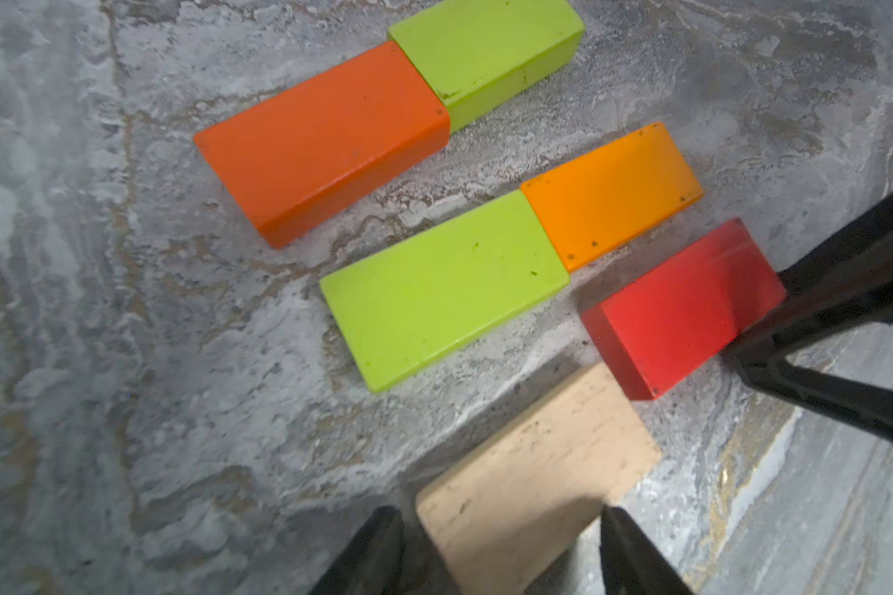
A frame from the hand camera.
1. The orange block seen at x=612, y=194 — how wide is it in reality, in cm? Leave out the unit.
3
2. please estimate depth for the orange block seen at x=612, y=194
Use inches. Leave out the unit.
4
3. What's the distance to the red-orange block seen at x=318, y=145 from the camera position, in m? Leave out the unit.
0.10
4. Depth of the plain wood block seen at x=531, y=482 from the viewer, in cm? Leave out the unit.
9
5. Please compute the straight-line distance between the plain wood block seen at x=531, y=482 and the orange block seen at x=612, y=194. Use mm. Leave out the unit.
78
